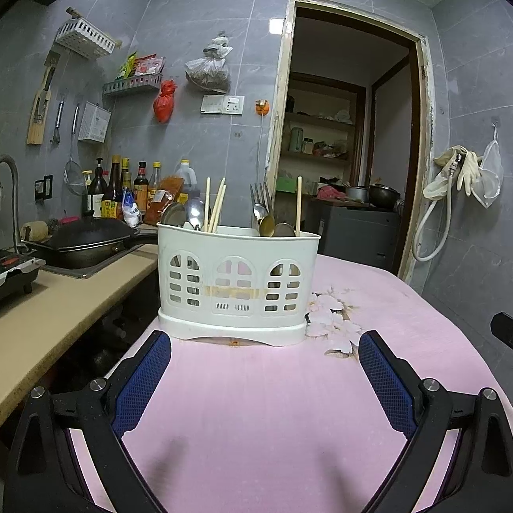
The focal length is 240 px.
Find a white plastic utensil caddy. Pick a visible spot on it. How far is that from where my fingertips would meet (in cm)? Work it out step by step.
Where the fingertips would meet: at (262, 329), depth ≈ 13.1 cm
White plastic utensil caddy: at (238, 284), depth ≈ 24.8 cm
Forward = object depth − fingertip depth = 24.8 − 13.1 = 11.7 cm
Right of the fingertips ≈ -2.4 cm
Down from the fingertips ≈ -1.6 cm
Distance = √(forward² + right² + down²) = √(11.7² + (-2.4)² + (-1.6)²) = 12.1 cm
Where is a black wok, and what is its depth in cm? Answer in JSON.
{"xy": [87, 244], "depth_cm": 44.7}
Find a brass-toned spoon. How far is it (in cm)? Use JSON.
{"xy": [266, 225], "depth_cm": 27.8}
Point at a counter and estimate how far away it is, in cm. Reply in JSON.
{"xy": [261, 395], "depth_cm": 19.6}
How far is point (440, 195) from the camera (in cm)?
78.3
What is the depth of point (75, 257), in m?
0.437
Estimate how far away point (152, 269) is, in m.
0.472
